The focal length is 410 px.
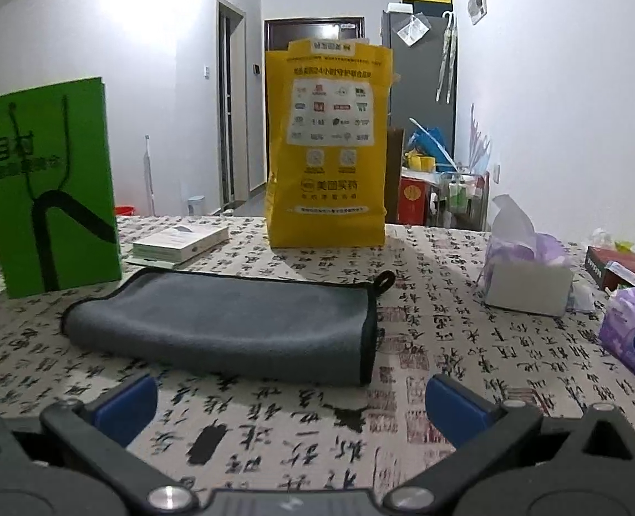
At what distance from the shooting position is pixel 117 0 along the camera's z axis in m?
2.492

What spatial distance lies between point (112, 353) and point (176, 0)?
3065mm

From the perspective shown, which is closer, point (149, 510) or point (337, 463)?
point (149, 510)

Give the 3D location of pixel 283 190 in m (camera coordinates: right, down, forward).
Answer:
(-0.049, -0.099, 0.598)

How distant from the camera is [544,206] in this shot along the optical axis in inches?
49.73

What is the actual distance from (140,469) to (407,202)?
2.097m

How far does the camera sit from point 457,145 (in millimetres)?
2879

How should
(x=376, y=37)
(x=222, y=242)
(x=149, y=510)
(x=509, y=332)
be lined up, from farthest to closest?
(x=376, y=37) → (x=222, y=242) → (x=509, y=332) → (x=149, y=510)

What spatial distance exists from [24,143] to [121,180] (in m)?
2.825

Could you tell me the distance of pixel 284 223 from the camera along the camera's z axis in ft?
2.039

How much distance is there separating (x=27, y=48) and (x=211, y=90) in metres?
1.811

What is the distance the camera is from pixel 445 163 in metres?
2.605

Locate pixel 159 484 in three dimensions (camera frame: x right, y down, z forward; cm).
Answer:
(-2.5, 3.6, 5.5)

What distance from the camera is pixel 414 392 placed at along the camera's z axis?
1.016ft

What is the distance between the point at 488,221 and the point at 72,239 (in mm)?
1962

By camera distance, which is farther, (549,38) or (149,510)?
(549,38)

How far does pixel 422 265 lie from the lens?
577mm

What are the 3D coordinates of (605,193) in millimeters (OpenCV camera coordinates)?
(731, -172, 848)

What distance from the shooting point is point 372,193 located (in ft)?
2.012

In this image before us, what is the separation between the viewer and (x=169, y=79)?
8.817 ft

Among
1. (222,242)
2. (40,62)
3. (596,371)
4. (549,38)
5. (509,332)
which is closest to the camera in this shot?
(596,371)

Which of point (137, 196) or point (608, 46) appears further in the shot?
point (137, 196)

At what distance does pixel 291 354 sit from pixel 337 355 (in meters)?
0.036
